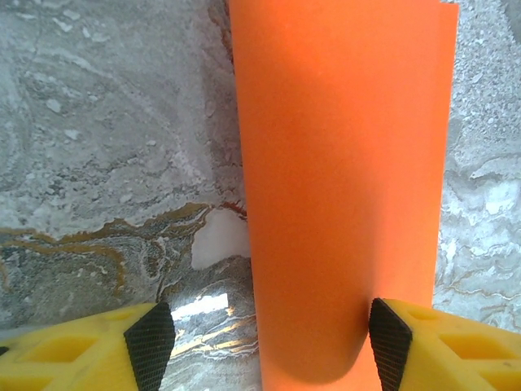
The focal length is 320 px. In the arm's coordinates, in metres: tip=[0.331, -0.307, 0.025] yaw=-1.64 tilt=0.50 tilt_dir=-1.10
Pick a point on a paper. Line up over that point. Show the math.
Paper: pixel (341, 163)
Going straight down, the gripper lands at: (265, 311)
Error right in the image ≈ 0.019 m
Error up in the image ≈ 0.044 m
Image right, in the arm's axes = (cos(yaw), sin(yaw)) = (cos(-1.64), sin(-1.64)) = (-0.069, -0.998)
Image up, in the arm's axes = (-sin(yaw), cos(yaw)) = (0.998, -0.069)
Move = error right × image right + error up × image up = 0.019 × (-0.069, -0.998) + 0.044 × (0.998, -0.069) = (0.043, -0.022) m
Goal = tip + move = (0.331, -0.307) + (0.043, -0.022) = (0.374, -0.329) m
Length of the move = √(0.043² + (-0.022)²) = 0.048 m
Lined up to begin with (within 0.02 m)? 0.048 ≥ 0.02, so no
